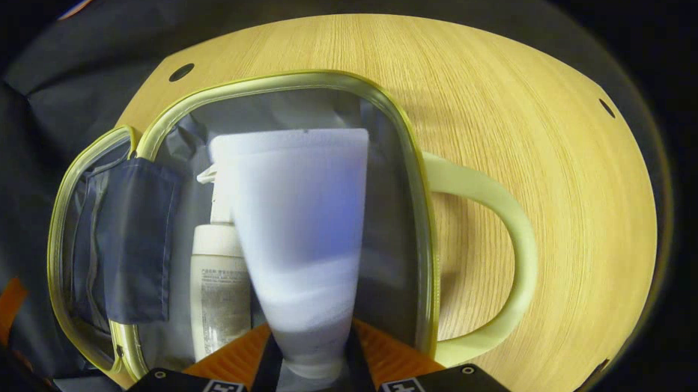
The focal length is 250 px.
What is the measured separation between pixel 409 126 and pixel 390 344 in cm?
13.8

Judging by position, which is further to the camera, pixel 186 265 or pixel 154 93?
pixel 154 93

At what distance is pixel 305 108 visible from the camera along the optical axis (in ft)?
0.630

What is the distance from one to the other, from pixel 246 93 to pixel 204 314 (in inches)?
7.67

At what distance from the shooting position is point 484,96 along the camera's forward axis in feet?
0.812

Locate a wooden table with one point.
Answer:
[538,123]

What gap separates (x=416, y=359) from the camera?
78 millimetres

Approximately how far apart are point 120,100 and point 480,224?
781 mm

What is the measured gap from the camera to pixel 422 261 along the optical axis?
0.391 ft

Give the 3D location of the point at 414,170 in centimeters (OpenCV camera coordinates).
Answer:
(3.6, -1.6, 13.3)

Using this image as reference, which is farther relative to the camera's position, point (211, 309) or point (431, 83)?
point (431, 83)

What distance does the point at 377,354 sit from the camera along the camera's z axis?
85 mm

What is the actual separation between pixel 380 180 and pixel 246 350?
0.148m

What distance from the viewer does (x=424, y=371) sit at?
0.220 ft

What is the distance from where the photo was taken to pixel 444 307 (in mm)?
174

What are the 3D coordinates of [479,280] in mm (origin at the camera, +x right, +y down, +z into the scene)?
(117, 74, 181)

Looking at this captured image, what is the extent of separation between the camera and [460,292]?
17.8 centimetres

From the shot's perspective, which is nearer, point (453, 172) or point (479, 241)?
point (453, 172)
